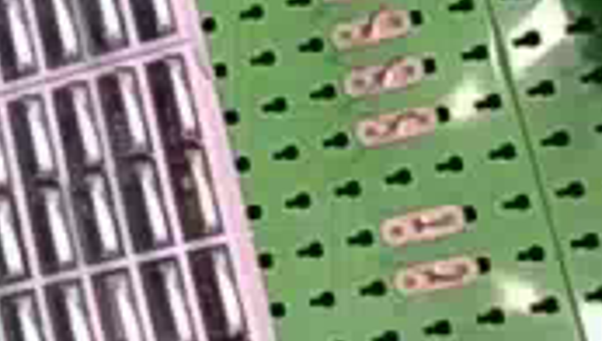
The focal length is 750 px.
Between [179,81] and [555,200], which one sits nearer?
[179,81]

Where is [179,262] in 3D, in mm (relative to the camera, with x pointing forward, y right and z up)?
(604, -100, -75)

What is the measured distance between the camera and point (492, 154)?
0.761 meters

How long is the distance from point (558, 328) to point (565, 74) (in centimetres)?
24.0

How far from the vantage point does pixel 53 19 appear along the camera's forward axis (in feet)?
2.051

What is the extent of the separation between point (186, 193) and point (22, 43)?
0.638 ft

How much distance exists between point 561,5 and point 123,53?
426mm

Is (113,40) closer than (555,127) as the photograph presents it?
Yes

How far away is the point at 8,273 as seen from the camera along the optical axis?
605 mm

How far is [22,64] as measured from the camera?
62.1 centimetres

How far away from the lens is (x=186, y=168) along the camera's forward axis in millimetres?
611

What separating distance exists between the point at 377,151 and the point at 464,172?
0.084m

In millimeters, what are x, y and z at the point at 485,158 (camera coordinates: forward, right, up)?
(760, 171, 11)

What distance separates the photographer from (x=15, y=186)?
609 millimetres

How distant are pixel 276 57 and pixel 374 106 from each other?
0.357ft

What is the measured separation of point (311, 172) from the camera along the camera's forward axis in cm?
76.2

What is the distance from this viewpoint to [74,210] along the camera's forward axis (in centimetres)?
60.6

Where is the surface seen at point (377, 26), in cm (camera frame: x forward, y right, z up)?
(77.3, 7.2, 14.3)

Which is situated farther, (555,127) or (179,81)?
(555,127)

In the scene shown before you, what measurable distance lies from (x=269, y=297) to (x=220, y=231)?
6.60 inches

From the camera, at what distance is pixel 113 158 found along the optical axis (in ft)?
1.994
